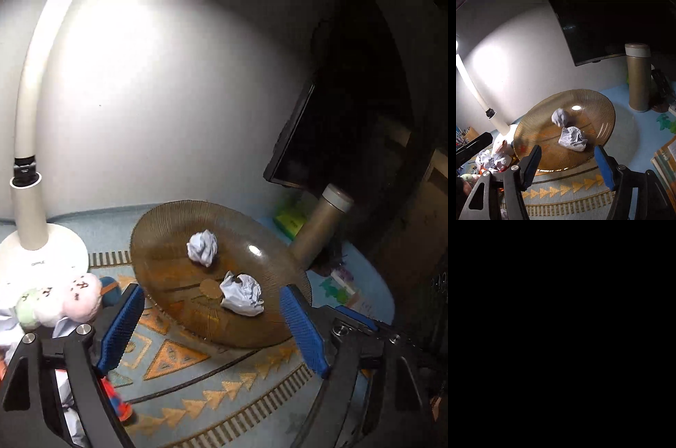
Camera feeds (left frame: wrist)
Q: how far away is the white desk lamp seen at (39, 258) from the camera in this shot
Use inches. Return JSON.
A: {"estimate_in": 7.9}
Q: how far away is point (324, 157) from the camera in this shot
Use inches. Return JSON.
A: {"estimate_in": 14.3}
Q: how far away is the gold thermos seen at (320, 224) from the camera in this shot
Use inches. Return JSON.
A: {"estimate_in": 16.2}
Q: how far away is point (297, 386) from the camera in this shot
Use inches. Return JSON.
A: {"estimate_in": 8.7}
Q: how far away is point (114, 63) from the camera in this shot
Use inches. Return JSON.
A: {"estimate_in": 7.7}
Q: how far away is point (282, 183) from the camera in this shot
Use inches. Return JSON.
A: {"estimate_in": 14.5}
